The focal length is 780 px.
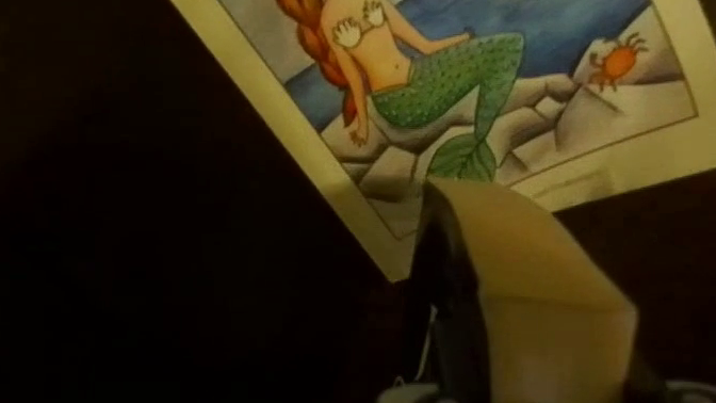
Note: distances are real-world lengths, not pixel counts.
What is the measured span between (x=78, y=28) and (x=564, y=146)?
0.162 meters

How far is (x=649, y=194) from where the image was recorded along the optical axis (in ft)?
0.924

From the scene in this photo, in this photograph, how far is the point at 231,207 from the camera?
0.291 meters

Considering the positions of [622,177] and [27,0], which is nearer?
[622,177]

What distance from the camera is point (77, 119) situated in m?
0.280

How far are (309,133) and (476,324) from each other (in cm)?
12.0

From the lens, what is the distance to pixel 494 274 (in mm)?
155

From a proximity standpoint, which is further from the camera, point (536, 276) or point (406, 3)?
point (406, 3)

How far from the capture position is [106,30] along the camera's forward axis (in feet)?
0.875

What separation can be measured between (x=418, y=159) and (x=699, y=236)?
0.382ft

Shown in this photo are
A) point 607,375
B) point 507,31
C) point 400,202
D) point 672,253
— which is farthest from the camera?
point 672,253

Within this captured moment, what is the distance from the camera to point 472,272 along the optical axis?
0.159m

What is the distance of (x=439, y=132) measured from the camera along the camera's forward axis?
0.813 feet

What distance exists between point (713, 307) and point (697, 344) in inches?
0.71

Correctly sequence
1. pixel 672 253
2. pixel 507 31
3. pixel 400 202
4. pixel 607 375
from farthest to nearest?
pixel 672 253 → pixel 400 202 → pixel 507 31 → pixel 607 375

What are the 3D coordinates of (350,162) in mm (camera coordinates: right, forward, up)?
(-2, 256, 12)

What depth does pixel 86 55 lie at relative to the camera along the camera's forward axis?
27.1cm

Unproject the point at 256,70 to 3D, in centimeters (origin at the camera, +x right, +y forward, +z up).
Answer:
(-3.1, 24.6, 3.9)

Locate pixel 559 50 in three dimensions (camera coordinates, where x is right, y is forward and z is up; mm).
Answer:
(59, 233, 44)

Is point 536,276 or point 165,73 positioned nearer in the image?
point 536,276

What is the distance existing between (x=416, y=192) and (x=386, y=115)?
0.027 m

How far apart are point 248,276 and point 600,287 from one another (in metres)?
0.176

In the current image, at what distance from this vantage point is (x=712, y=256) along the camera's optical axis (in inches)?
11.42
